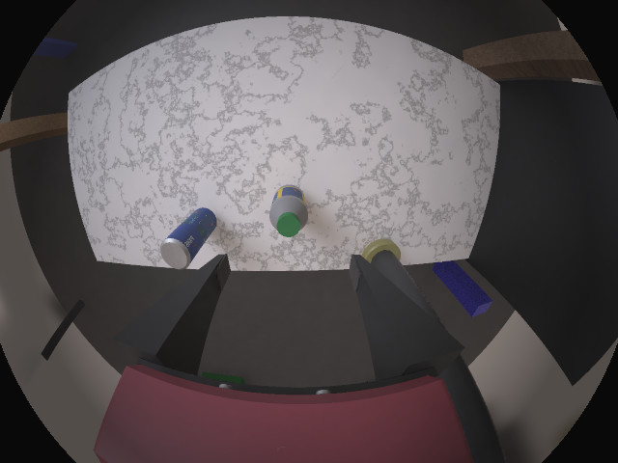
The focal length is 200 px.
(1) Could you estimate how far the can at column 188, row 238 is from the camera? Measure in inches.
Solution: About 10.2 in
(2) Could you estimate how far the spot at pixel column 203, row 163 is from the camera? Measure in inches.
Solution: About 12.5 in
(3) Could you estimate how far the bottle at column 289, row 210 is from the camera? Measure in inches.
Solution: About 10.5 in
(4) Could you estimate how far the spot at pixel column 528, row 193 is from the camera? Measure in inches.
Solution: About 10.2 in
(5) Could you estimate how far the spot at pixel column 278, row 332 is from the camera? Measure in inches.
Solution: About 67.0 in
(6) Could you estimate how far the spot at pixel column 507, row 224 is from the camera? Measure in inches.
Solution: About 13.1 in
